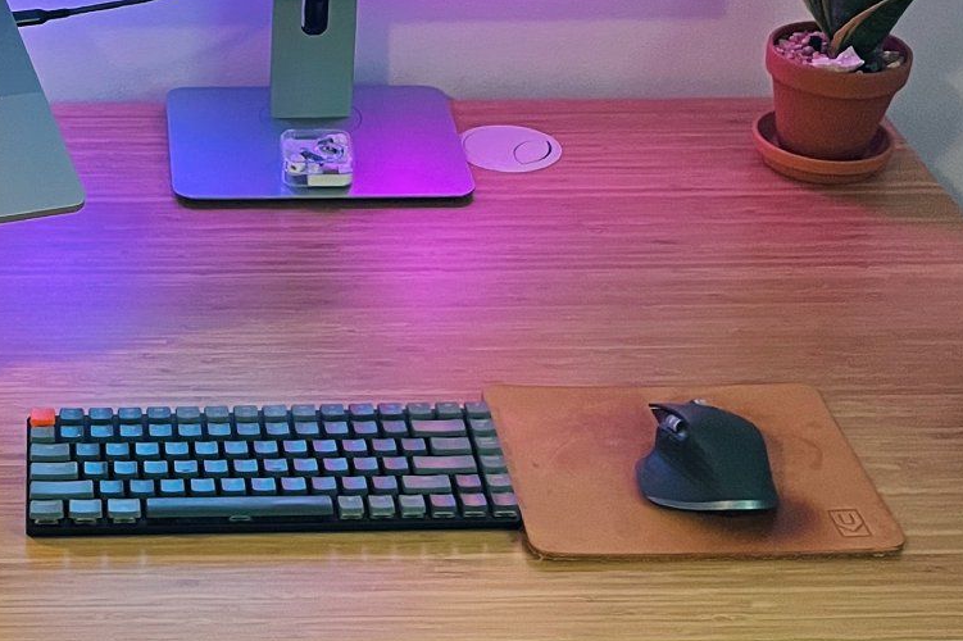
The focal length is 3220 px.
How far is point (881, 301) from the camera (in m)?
2.24
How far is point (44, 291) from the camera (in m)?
2.24
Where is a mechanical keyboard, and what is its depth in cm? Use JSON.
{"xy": [267, 469], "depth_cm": 201.7}
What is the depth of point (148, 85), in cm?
252.0
